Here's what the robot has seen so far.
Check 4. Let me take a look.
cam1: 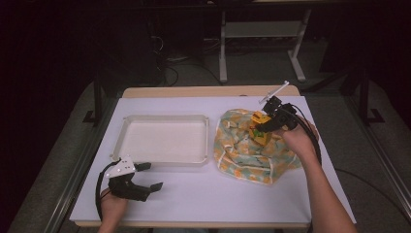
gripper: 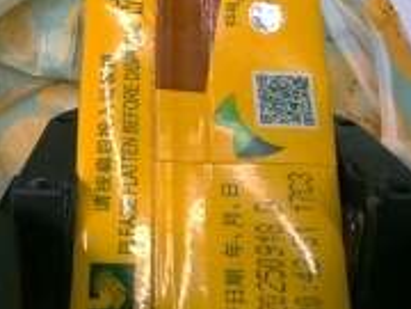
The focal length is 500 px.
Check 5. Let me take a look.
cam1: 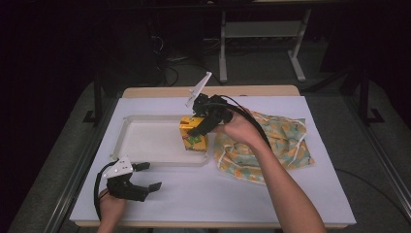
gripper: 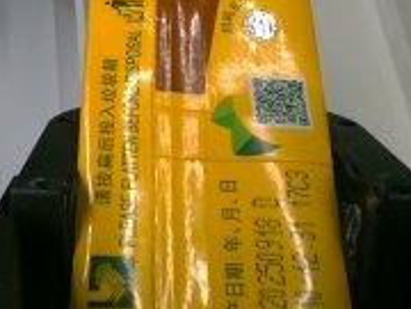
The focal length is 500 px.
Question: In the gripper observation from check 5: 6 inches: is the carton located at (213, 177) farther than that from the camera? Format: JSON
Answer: {"result": false}

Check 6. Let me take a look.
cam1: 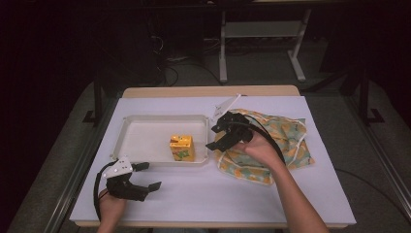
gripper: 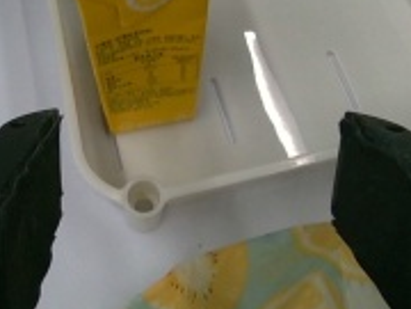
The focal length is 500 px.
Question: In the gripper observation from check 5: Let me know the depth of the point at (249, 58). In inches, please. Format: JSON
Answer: {"result_in": 3.5}

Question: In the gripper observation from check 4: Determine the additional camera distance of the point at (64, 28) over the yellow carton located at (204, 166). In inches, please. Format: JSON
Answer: {"result_in": 4.2}

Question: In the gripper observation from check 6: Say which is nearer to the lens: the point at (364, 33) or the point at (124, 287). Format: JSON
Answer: {"result": "point at (124, 287)"}

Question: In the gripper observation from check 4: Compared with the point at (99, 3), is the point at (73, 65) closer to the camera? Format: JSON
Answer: {"result": false}

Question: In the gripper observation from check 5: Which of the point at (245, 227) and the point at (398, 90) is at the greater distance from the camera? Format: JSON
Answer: {"result": "point at (398, 90)"}

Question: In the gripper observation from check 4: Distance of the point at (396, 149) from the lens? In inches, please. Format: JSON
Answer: {"result_in": 7.8}

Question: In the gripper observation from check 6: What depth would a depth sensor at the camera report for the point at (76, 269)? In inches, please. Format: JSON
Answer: {"result_in": 8.5}

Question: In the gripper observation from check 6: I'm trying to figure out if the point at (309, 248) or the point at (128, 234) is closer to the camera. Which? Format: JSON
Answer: {"result": "point at (309, 248)"}

